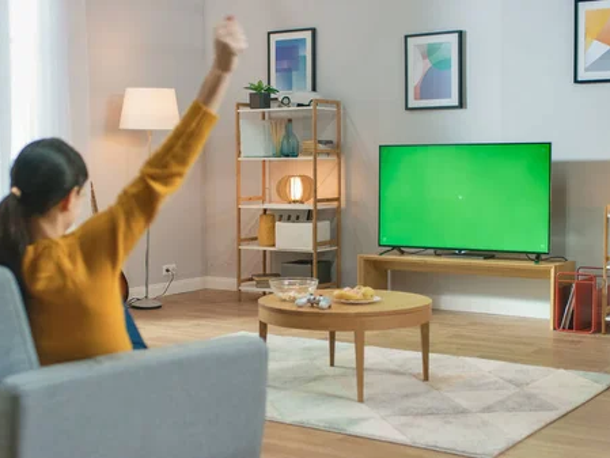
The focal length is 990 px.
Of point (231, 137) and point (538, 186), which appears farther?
point (231, 137)

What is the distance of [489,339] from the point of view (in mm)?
5735

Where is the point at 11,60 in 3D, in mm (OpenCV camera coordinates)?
(-1835, -1054, 6142)

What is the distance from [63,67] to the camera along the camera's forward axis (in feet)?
20.9

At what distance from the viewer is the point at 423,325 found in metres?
4.45

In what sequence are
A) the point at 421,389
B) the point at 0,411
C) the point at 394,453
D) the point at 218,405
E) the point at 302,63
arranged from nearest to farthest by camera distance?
the point at 0,411, the point at 218,405, the point at 394,453, the point at 421,389, the point at 302,63

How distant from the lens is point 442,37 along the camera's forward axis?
22.1 feet

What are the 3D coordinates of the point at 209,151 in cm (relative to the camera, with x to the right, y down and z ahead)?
(-75, -61, 785)

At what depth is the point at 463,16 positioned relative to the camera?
6677mm

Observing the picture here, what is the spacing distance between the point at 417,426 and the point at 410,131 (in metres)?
3.45

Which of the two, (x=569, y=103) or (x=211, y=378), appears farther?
(x=569, y=103)

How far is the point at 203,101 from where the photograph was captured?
77.0 inches

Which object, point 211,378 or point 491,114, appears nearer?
point 211,378

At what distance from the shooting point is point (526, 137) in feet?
21.3

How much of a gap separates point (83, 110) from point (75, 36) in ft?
1.61

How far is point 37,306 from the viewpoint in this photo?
6.72 feet

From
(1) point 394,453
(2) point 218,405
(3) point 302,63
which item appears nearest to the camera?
(2) point 218,405

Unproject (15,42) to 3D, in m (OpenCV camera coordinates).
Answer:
(-1.82, -1.17, 6.17)

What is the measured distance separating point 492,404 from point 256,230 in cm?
381

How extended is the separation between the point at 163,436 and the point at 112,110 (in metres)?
5.17

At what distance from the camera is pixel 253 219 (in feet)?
25.3

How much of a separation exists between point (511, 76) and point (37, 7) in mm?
3077

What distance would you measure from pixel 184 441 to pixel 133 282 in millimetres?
5166
